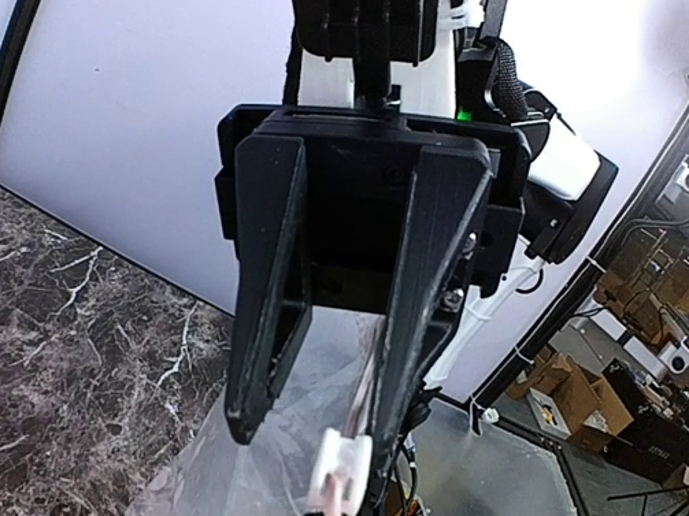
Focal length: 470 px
Point (169, 348) appears at a camera distance of 56 centimeters.
Seen from the camera, point (580, 336) lies at a depth of 393 centimeters.
Point (651, 212) is farther from the camera than point (249, 314) by 55 centimeters.
